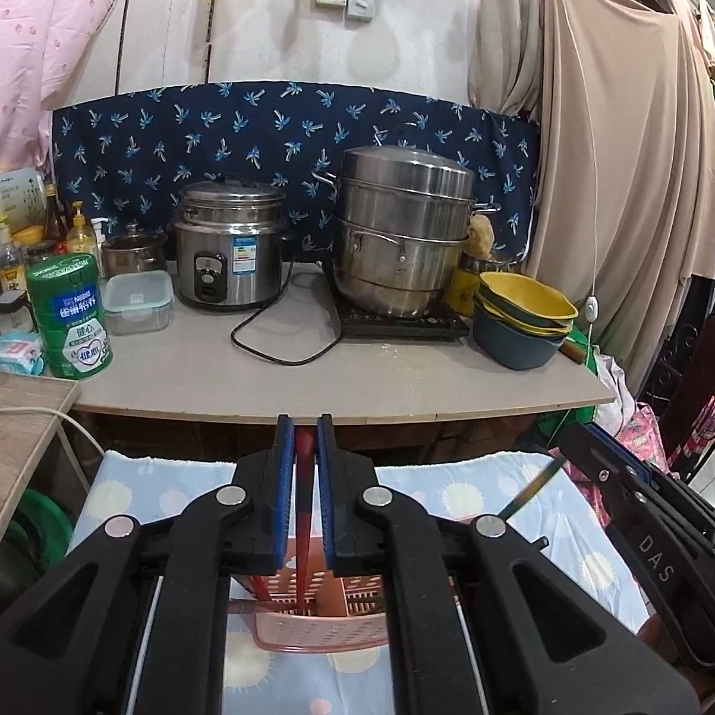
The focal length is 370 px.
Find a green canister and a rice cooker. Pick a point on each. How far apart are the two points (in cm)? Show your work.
Green canister: pixel (60, 285), depth ≈ 45.0 cm
Rice cooker: pixel (229, 226), depth ≈ 68.9 cm
Offset in the image plane ≈ 25.2 cm
Depth offset = 68.9 − 45.0 = 23.9 cm
Distance = √(offset in the image plane² + depth offset²) = √(25.2² + 23.9²) = 34.7 cm
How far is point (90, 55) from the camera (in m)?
0.741
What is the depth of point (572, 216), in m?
0.822
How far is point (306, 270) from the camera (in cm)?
106.5
